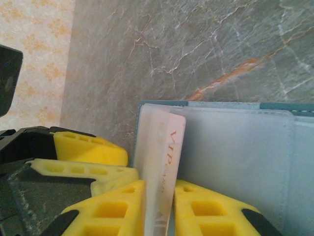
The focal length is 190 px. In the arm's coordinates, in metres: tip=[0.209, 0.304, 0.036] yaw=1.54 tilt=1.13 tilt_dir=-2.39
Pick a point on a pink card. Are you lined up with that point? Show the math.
Pink card: pixel (166, 148)
Going straight down, the gripper lands at: (195, 185)
Gap right in the image ≈ 0.016 m (measured in the arm's xy plane; from this camera angle, the point appears left of the landing spot)
Gap up in the image ≈ 0.019 m
Image right, in the arm's axes = (cos(yaw), sin(yaw)) = (cos(1.54), sin(1.54)) = (0.031, 1.000)
Image up, in the arm's axes = (-sin(yaw), cos(yaw)) = (-1.000, 0.031)
Move = gap right · image right + gap up · image up = 0.016 · (0.031, 1.000) + 0.019 · (-1.000, 0.031) = (-0.019, 0.017) m
New position = tip + move = (0.209, 0.304) + (-0.019, 0.017) = (0.190, 0.321) m
Length of the move = √((-0.019)² + 0.017²) = 0.025 m
Lined up (within 0.02 m)? 0.025 ≥ 0.02, so no
